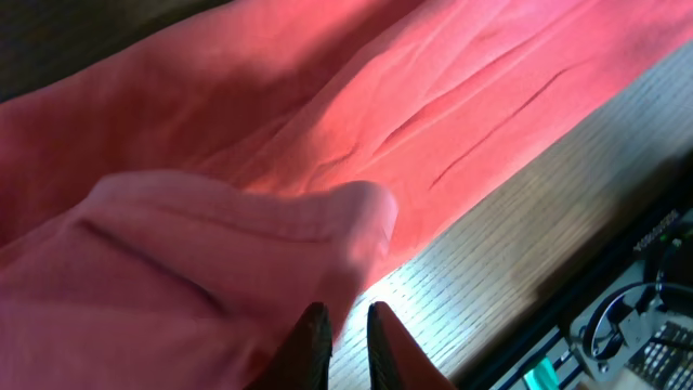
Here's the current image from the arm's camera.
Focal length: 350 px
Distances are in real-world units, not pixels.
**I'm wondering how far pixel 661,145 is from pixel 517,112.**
That's roughly 15 cm.

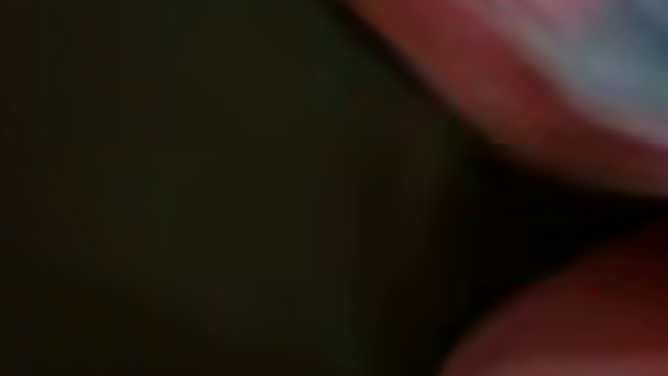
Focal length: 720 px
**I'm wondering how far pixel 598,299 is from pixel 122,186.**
That's roughly 7 cm.

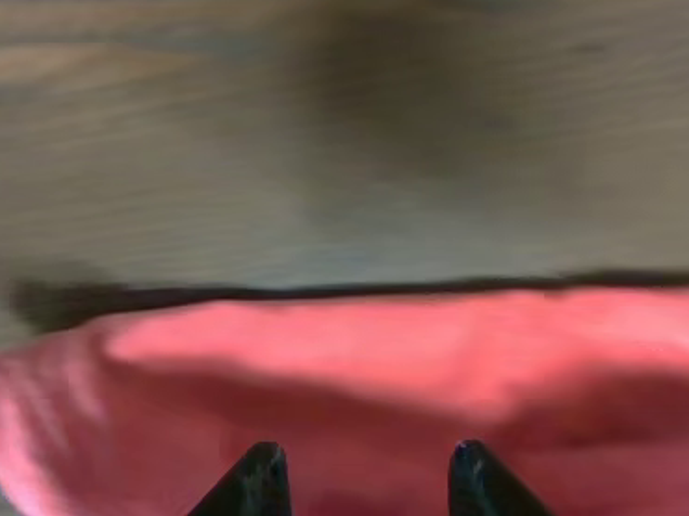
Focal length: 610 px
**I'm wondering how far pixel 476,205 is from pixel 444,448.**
That's roughly 8 cm.

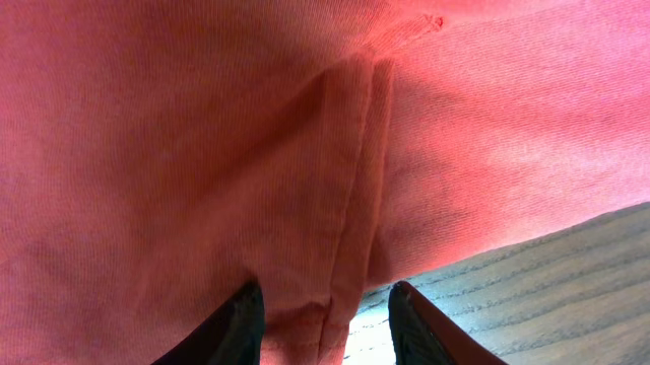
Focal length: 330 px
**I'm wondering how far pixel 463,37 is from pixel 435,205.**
That's roughly 5 cm.

